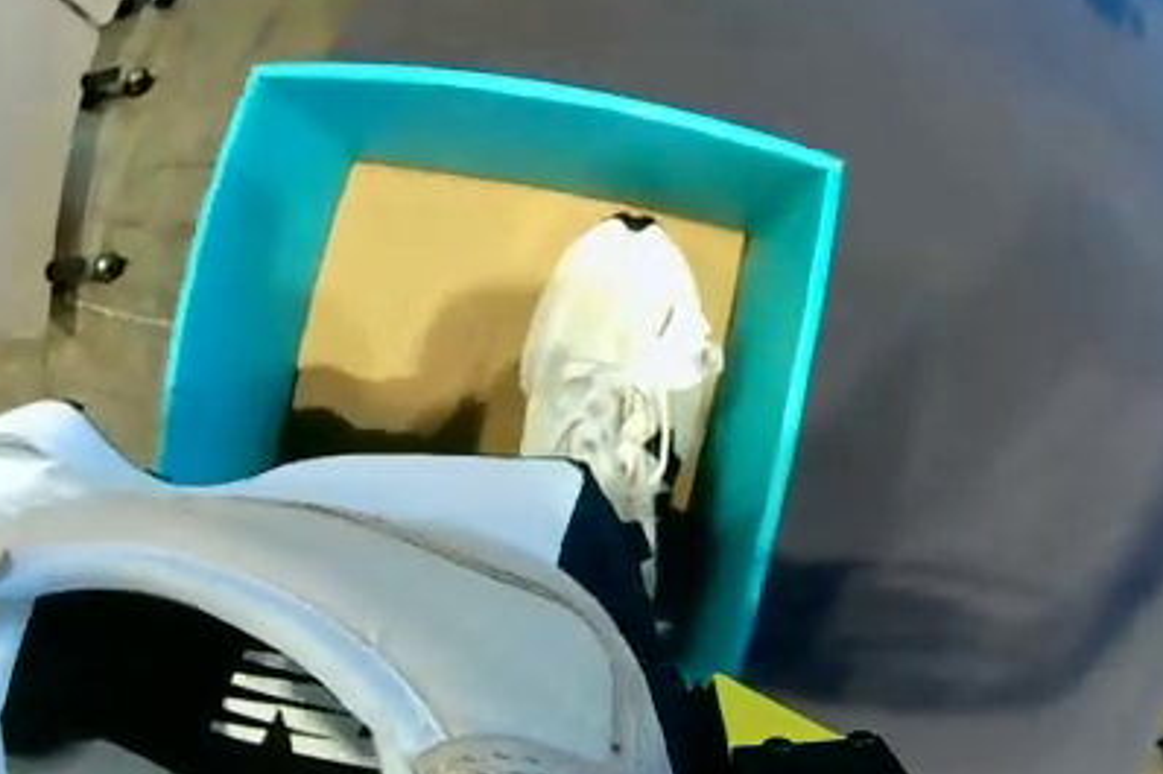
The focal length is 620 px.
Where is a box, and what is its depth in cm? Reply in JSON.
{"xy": [311, 121], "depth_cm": 27.9}
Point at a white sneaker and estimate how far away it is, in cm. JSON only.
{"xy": [623, 363], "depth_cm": 30.7}
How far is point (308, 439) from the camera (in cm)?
36.4
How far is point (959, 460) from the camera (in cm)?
43.9
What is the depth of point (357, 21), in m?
0.346
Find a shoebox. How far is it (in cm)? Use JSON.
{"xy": [395, 208], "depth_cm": 35.9}
